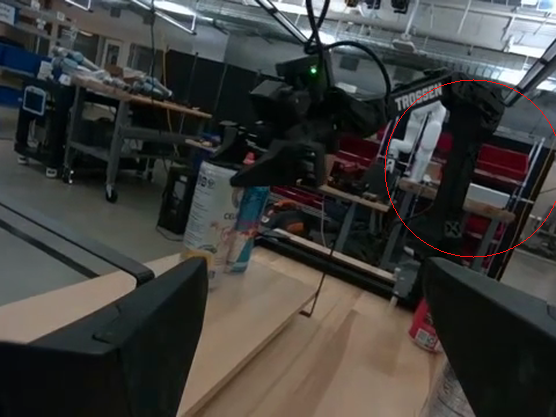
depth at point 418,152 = 264.5 centimeters
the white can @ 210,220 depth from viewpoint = 44.3 centimeters
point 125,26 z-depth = 464.0 centimeters
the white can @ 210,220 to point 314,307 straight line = 27.5 centimeters
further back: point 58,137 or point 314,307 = point 58,137
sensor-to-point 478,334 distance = 8.2 centimeters
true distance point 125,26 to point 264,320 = 516.4 centimeters
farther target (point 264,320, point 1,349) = point 264,320
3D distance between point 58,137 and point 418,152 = 320.6 centimeters
